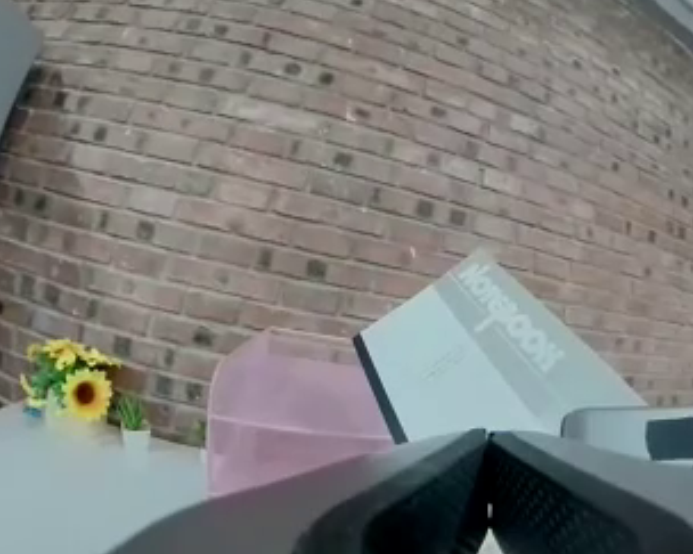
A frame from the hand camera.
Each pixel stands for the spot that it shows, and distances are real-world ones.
Input: Next, the distance between the spot at (395, 181) and the spot at (365, 461).
Output: 693 mm
Input: Next, the distance between the spot at (240, 381) and the spot at (272, 231).
Output: 400 mm
Input: Next, the distance between the spot at (509, 222) and the spot at (459, 256).
Output: 155 mm
Input: Is the spot at (272, 231) set back farther from the camera than the spot at (365, 461)?
Output: yes
Input: Find the distance between the spot at (509, 222) and the camera.
Output: 733 mm
